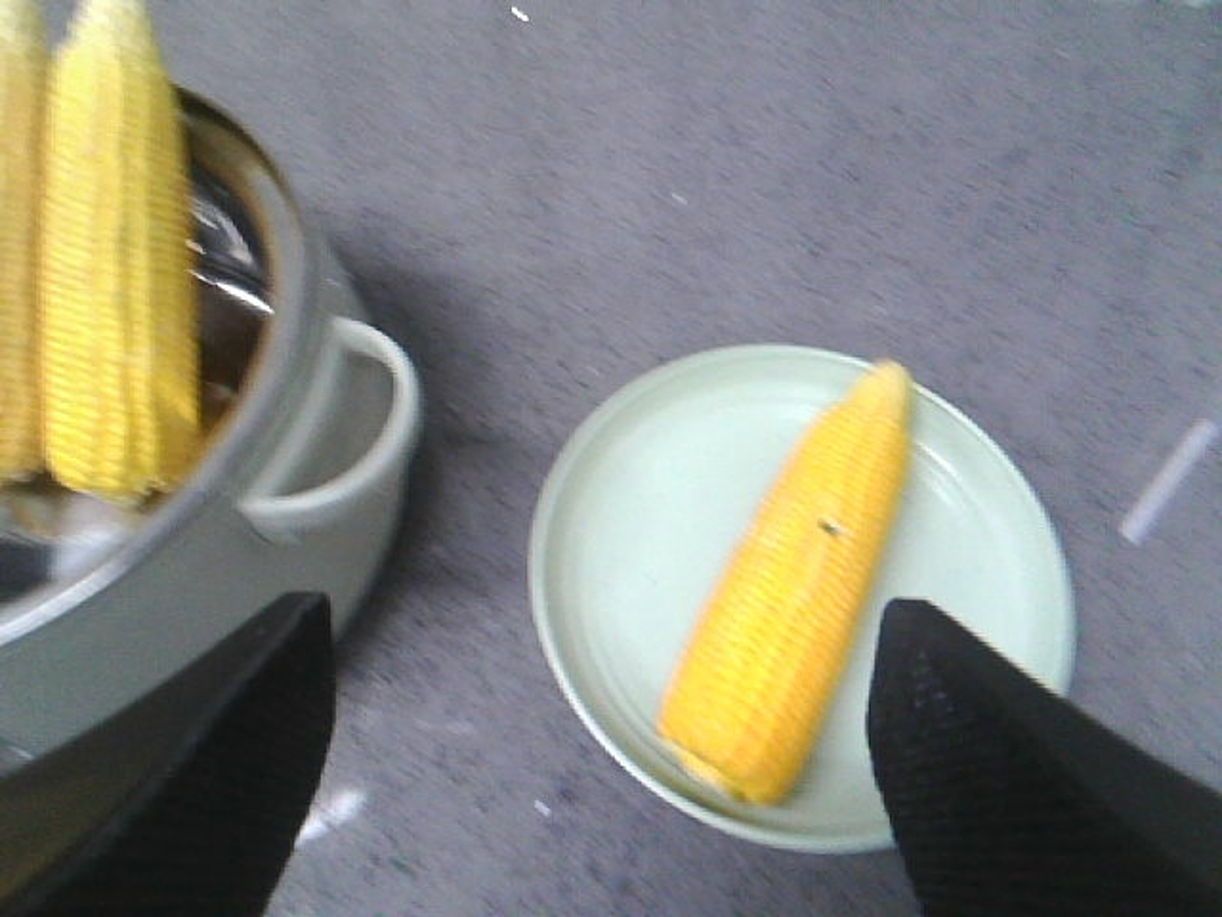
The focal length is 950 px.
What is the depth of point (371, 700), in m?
0.36
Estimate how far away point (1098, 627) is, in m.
0.37
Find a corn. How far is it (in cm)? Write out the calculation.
Position in the image: (757, 673)
Edge pixels: (738, 547), (864, 601)
Apparent size = √((864 - 738)² + (601 - 547)²) = 137 px
Actual size ≈ 4.7 cm
Depth = focal length × actual size / apparent size = 950 × 4.7 / 137 = 32.6 cm
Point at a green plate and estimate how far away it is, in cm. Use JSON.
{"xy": [652, 495], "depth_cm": 39.5}
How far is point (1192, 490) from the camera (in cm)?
39.8
